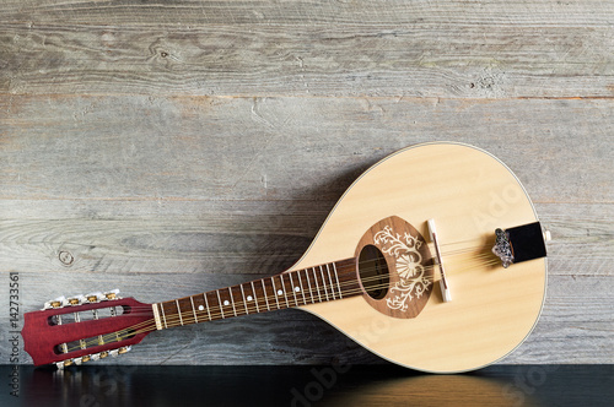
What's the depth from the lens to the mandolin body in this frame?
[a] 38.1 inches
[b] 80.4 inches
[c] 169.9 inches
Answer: a
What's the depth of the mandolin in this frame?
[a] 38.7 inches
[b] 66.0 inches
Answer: a
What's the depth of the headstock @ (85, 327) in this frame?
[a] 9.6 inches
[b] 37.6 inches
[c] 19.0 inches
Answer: b
